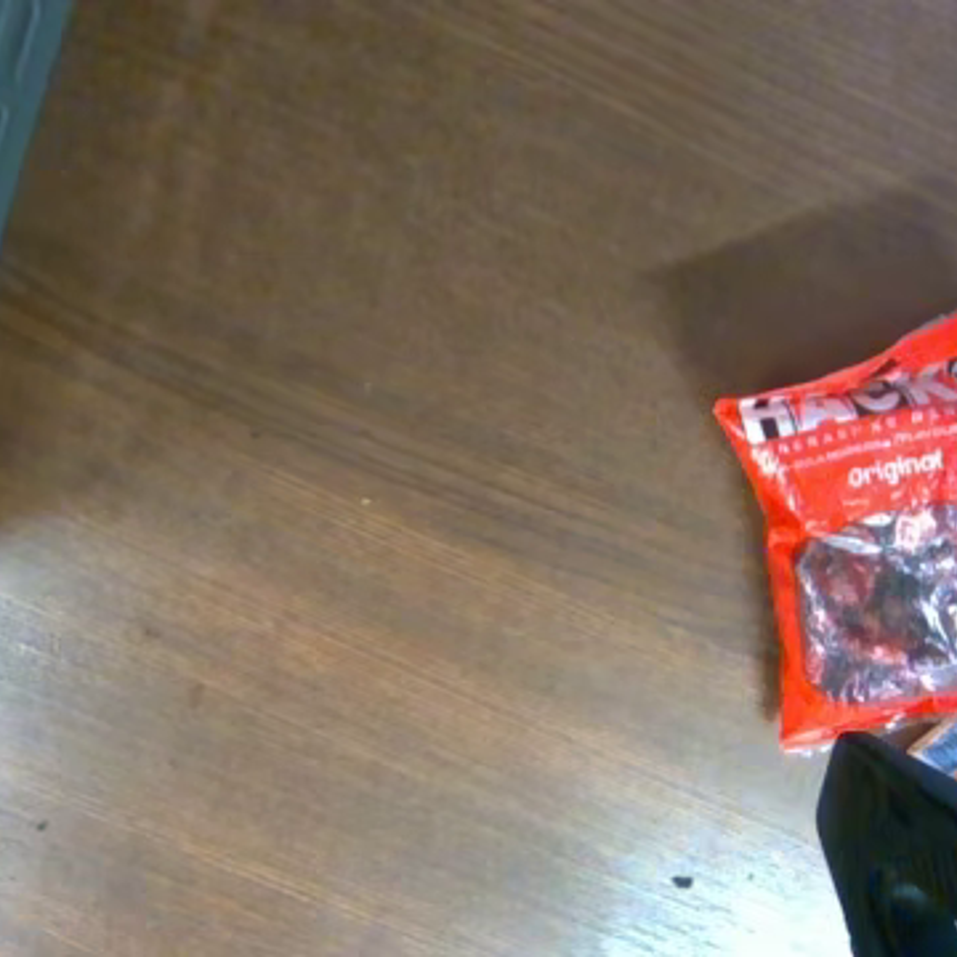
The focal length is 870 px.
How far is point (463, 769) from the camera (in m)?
0.358
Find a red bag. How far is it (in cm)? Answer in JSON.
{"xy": [913, 639], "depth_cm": 30.8}
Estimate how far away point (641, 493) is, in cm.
34.5
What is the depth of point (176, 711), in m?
0.361
